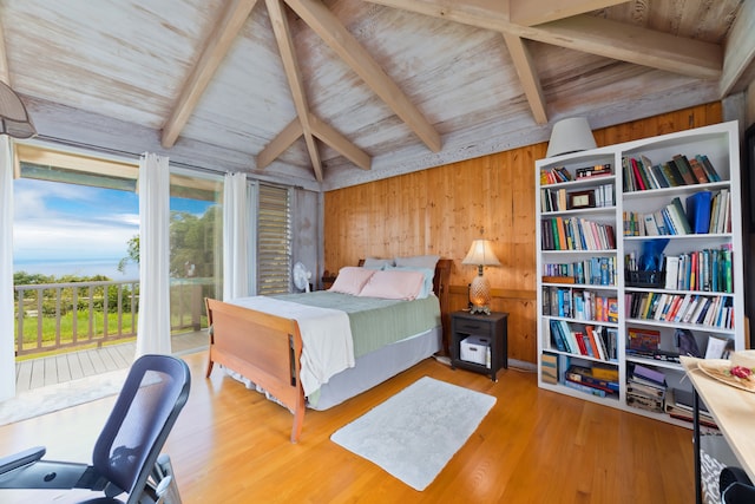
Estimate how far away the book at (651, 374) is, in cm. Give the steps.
Opposite edges: (633, 368), (665, 380)
Actual size ≈ 26.2 cm
Size in pixels = √((665 − 633)² + (380 − 368)²) = 34 px
Focal length ≈ 300 px
Distance from the camera = focal length × actual size ÷ size in pixels = 300 × 26.2 ÷ 34 = 231.2 cm
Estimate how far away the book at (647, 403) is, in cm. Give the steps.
Opposite edges: (626, 399), (664, 406)
Actual size ≈ 28.9 cm
Size in pixels = √((664 − 626)² + (406 − 399)²) = 39 px
Distance from the camera = focal length × actual size ÷ size in pixels = 300 × 28.9 ÷ 39 = 222.3 cm
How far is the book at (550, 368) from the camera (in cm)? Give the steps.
Opposite edges: (549, 352), (549, 383)
Actual size ≈ 27.7 cm
Size in pixels = 383 − 352 = 31 px
Distance from the camera = focal length × actual size ÷ size in pixels = 300 × 27.7 ÷ 31 = 268.1 cm
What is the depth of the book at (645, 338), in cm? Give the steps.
Opposite edges: (627, 338), (660, 339)
Actual size ≈ 26.6 cm
Size in pixels = √((660 − 627)² + (339 − 338)²) = 33 px
Distance from the camera = focal length × actual size ÷ size in pixels = 300 × 26.6 ÷ 33 = 241.8 cm
